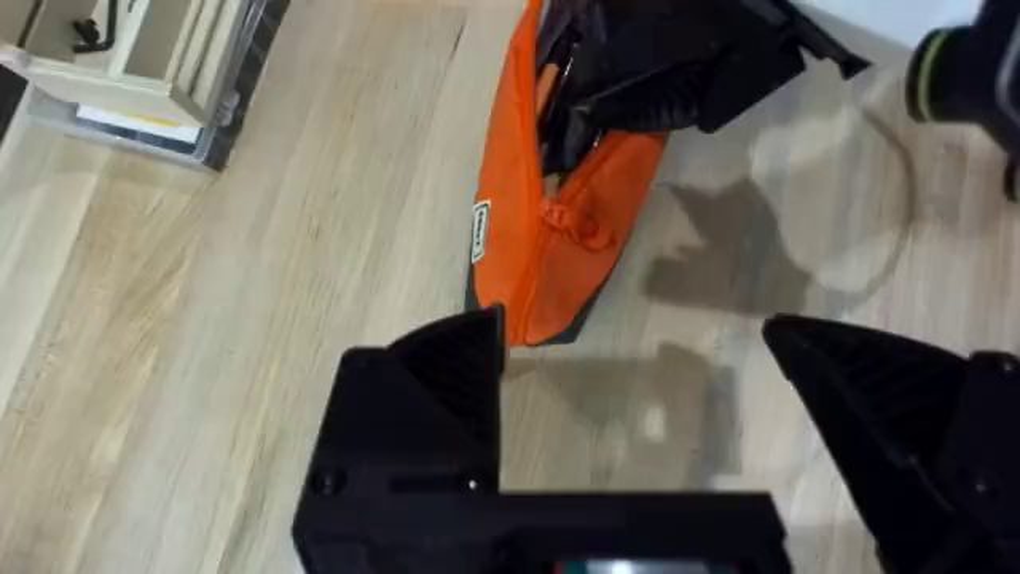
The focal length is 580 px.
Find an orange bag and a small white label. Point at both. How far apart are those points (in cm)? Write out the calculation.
Orange bag: pixel (547, 239), depth ≈ 30.8 cm
Small white label: pixel (480, 222), depth ≈ 36.4 cm
Gap in the image plane ≈ 4.1 cm
Depth gap = 36.4 − 30.8 = 5.6 cm
Total distance = √(gap in the image plane² + depth gap²) = √(4.1² + 5.6²) = 6.9 cm
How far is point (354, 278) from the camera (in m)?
0.408
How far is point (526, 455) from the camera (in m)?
0.378
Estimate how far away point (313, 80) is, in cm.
43.9
